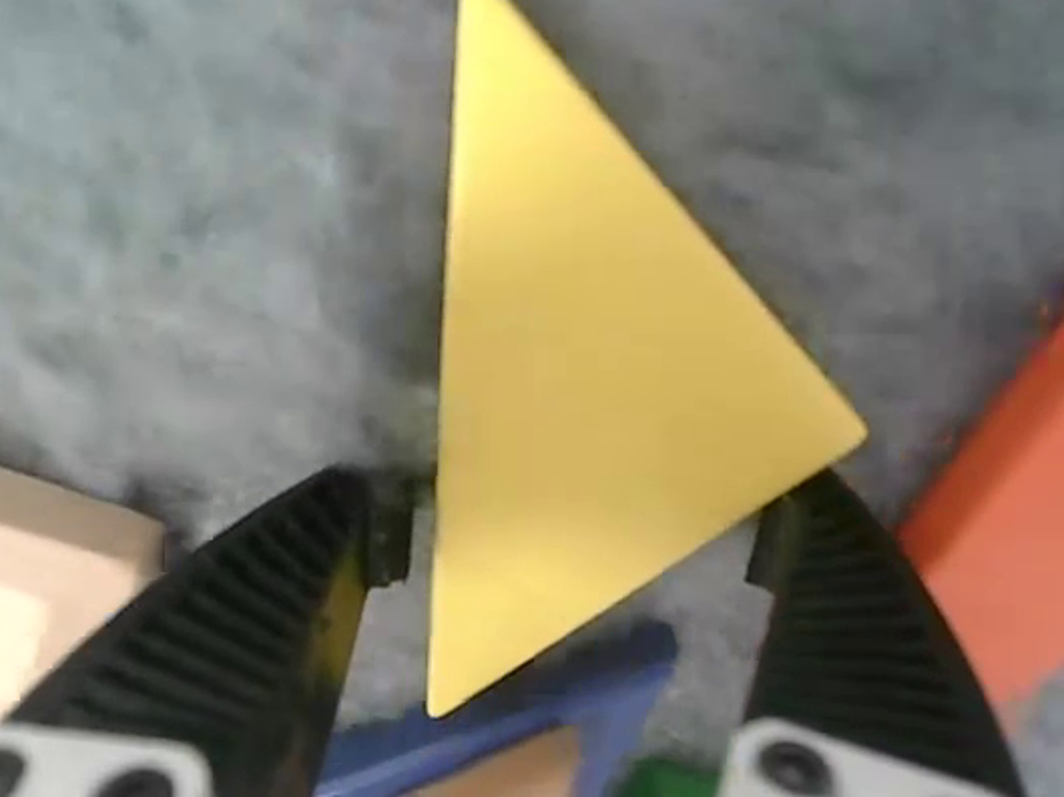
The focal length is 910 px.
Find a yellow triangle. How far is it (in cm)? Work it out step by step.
Pixel: (631, 404)
Endpoints: (442, 339), (803, 355)
Apparent span = √((803 - 442)² + (355 - 339)²) = 361 px
True span ≈ 3.9 cm
Depth = focal length × true span / apparent span = 910 × 3.9 / 361 = 9.8 cm
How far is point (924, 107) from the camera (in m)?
0.09
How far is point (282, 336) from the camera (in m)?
0.11
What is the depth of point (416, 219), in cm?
10.0
